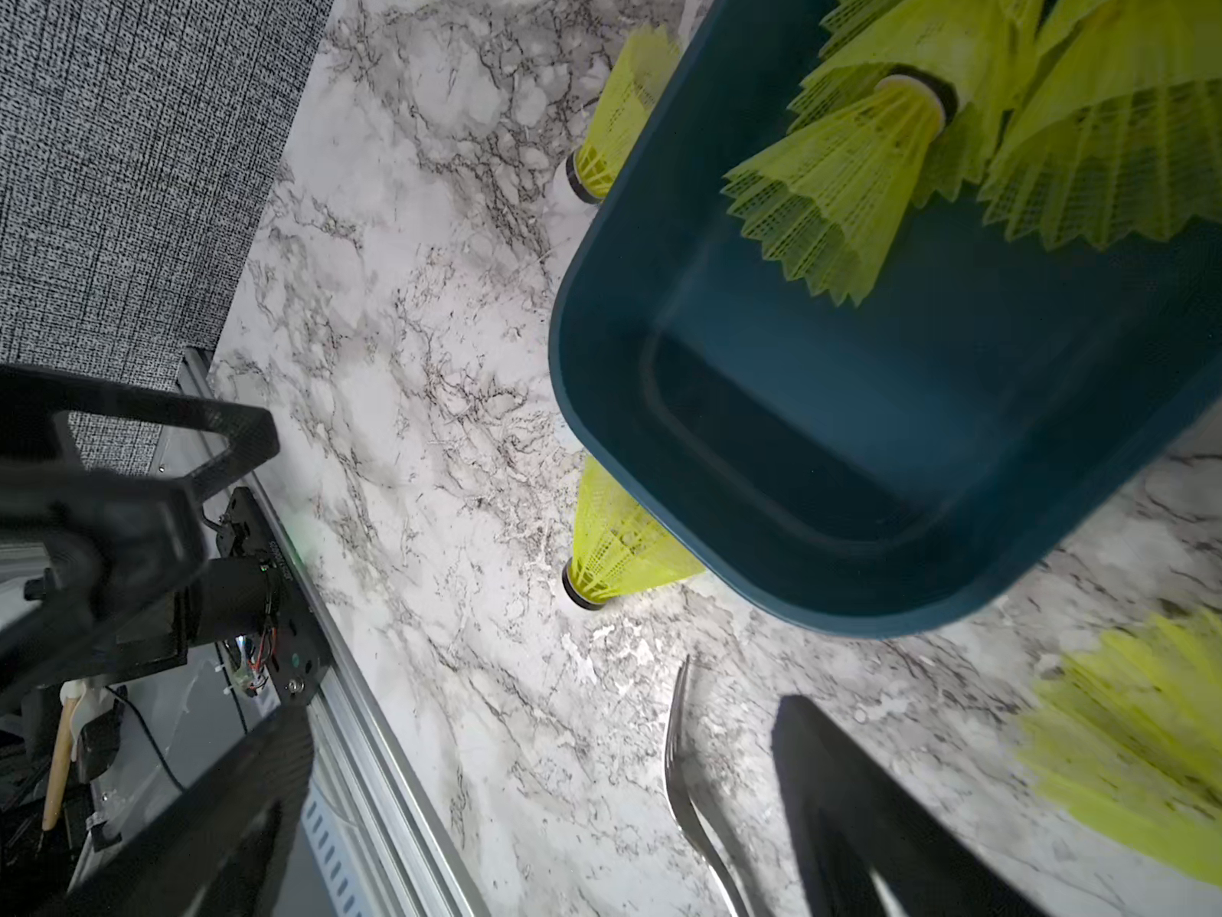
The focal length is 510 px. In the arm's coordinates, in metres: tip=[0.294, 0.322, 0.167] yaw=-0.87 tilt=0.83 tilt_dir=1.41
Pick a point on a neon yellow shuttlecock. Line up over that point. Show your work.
Neon yellow shuttlecock: at (631, 558)
Where the gripper would land: (752, 613)
Error right in the picture ≈ -0.039 m
Error up in the picture ≈ 0.021 m
Picture right, in the arm's axes = (cos(yaw), sin(yaw)) = (cos(-0.87), sin(-0.87)) = (0.645, -0.764)
Picture up, in the arm's axes = (-sin(yaw), cos(yaw)) = (0.764, 0.645)
Move = error right × picture right + error up × picture up = -0.039 × (0.645, -0.764) + 0.021 × (0.764, 0.645) = (-0.009, 0.043) m
Target = tip + move = (0.294, 0.322) + (-0.009, 0.043) = (0.285, 0.365) m
Length of the move = √((-0.009)² + 0.043²) = 0.044 m
Already lined up (within 0.02 m)? 0.044 ≥ 0.02, so no
